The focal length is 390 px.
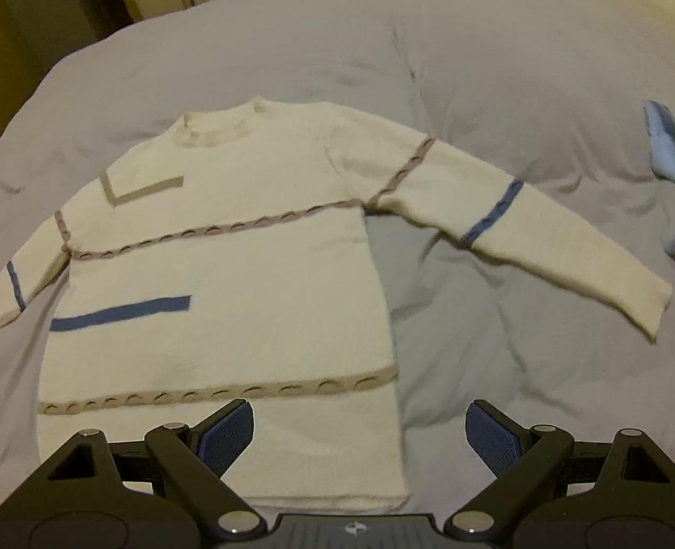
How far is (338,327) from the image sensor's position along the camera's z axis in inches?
15.50

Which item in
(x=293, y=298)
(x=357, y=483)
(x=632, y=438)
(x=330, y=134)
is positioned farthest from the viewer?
(x=330, y=134)

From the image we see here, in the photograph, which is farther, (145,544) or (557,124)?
(557,124)

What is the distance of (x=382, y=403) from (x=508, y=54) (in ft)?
2.02

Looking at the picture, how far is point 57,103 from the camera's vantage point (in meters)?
0.81

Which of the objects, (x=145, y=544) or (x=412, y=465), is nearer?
(x=145, y=544)

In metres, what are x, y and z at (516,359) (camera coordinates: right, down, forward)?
(0.182, 0.084, 0.368)

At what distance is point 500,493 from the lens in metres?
0.06

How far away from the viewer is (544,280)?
40.7cm

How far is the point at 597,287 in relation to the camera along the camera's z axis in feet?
1.25

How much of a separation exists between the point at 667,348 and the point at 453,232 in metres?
0.30

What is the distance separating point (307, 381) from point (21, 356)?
451 mm

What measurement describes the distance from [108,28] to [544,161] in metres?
2.47

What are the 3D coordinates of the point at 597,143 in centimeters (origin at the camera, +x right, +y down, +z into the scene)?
(38.4, -21.1, 48.1)

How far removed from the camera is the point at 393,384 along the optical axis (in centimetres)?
35.4

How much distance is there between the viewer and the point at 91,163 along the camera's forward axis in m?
0.62

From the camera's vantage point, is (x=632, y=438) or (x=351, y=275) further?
(x=351, y=275)

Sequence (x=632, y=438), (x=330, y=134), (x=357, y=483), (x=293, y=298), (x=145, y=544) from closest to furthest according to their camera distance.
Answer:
(x=145, y=544), (x=632, y=438), (x=357, y=483), (x=293, y=298), (x=330, y=134)

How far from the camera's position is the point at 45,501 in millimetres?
49

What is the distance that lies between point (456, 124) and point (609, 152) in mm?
241

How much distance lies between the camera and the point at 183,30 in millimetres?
877

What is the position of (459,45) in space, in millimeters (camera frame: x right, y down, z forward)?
(213, -426, 612)

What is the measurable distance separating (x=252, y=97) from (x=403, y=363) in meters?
0.53
